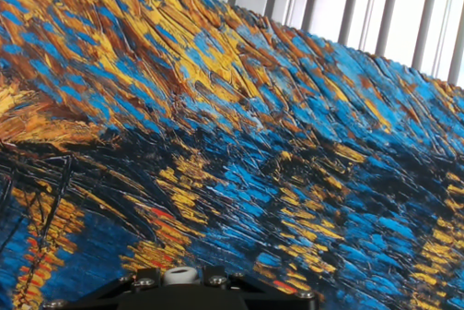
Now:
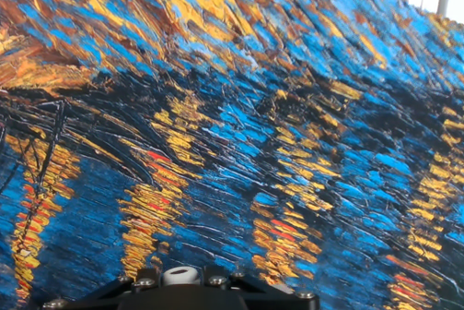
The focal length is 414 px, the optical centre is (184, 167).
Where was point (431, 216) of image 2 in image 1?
[433, 281]
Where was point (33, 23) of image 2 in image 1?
[44, 79]
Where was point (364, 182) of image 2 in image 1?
[367, 245]
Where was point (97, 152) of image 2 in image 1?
[101, 207]
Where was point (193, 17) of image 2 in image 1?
[201, 78]
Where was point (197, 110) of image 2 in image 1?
[202, 168]
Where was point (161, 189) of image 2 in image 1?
[164, 246]
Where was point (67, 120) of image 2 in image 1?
[74, 175]
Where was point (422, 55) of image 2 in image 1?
[426, 121]
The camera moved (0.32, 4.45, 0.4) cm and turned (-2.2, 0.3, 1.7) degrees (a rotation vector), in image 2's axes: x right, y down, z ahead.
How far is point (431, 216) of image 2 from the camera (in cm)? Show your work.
Same point in image 1: (433, 281)
Lens distortion: small
Corrected for the turn = (433, 281) rotated by (2.2, -0.3, -1.7) degrees = (431, 256)
Shift in y = 256 - 216 = 40 px
Pixels from centre = 256 - 167 = 89 px
Depth = (focal length · move down - pixels from centre · move ahead) / shift = (414 · 4.45 - 89 · 0.4) / 40 = (1842.3 - 35.6) / 40 = 1806.7 / 40 = 45.2 cm
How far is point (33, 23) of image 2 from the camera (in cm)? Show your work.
Same point in image 1: (44, 79)
Lens distortion: small
Corrected for the turn = (44, 79) rotated by (2.2, -0.3, -1.7) degrees = (38, 66)
Shift in y = 66 - 23 = 43 px
Pixels from centre = 66 - 167 = -101 px
Depth = (focal length · move down - pixels from centre · move ahead) / shift = (414 · 4.45 - (-101) · 0.4) / 43 = (1842.3 - (-40.4)) / 43 = 1882.7 / 43 = 43.8 cm
